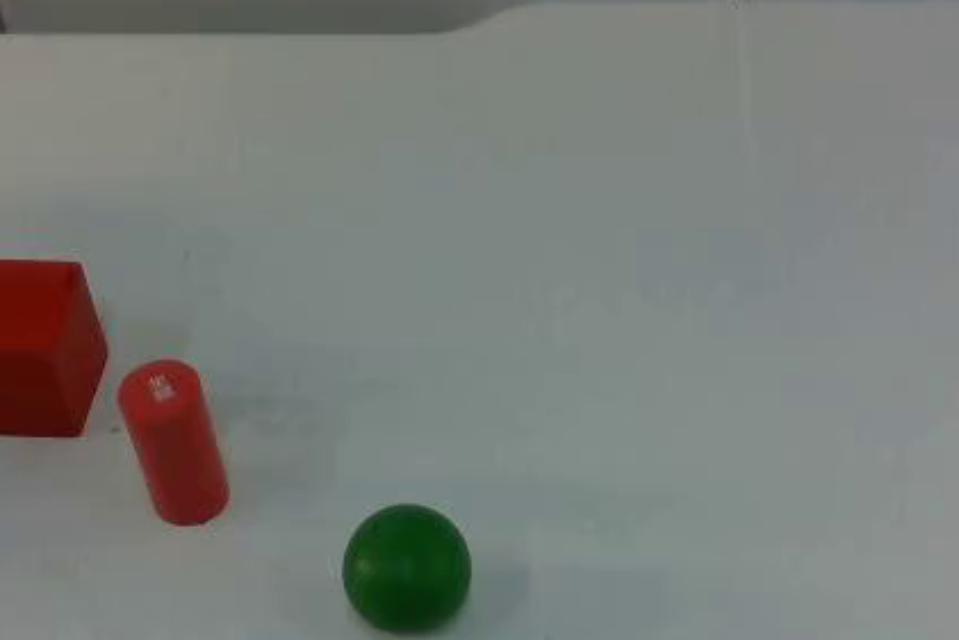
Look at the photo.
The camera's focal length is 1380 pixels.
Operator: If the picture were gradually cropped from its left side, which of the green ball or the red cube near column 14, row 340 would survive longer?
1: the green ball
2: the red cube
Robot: 1
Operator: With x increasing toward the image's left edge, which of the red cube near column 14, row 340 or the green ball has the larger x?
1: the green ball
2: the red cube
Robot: 2
